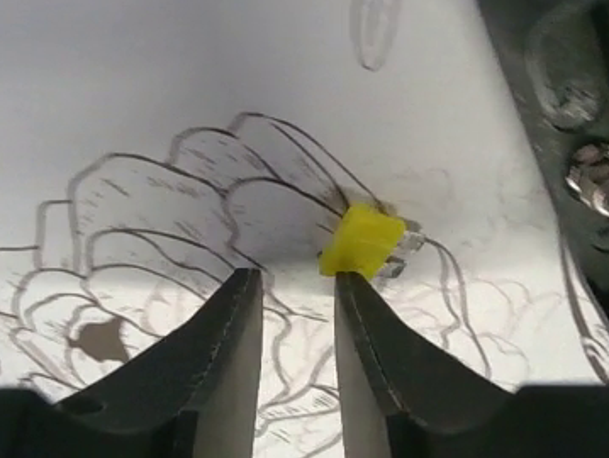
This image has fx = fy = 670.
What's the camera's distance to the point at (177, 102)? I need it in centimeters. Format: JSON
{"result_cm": 12.8}
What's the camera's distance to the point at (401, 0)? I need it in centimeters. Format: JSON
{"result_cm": 11.8}
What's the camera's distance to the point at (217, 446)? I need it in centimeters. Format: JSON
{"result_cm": 10.1}
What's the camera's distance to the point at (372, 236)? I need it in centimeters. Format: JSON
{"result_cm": 14.2}
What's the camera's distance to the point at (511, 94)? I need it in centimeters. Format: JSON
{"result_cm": 12.6}
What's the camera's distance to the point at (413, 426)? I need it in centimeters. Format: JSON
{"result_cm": 6.1}
